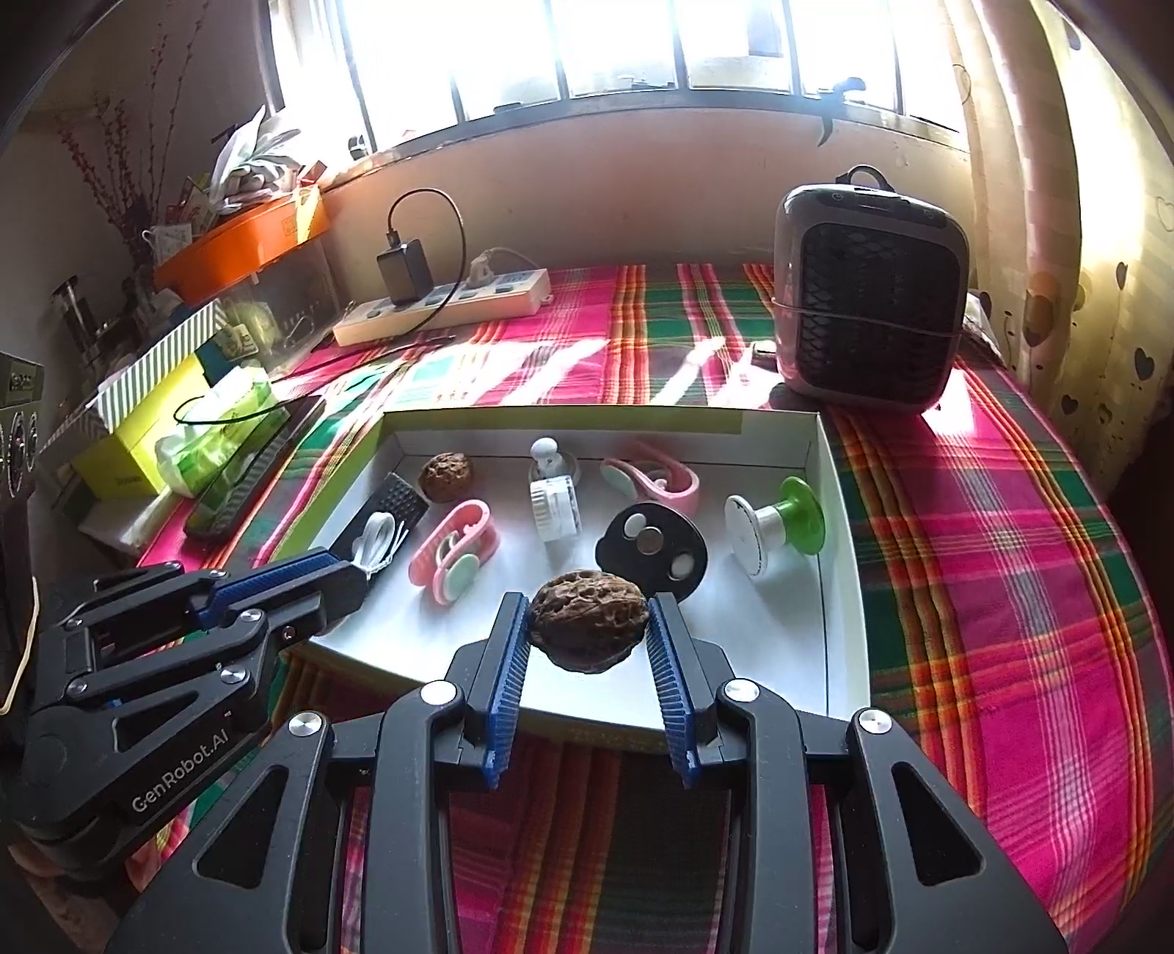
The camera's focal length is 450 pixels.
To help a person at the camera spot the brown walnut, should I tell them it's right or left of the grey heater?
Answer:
left
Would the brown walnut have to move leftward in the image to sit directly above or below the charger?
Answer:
yes
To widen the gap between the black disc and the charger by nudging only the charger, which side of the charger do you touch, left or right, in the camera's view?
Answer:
right
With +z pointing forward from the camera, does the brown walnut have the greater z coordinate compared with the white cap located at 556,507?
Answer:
no
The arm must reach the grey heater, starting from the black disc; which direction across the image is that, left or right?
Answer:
right
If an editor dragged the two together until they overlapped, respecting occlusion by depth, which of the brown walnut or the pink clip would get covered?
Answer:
the pink clip
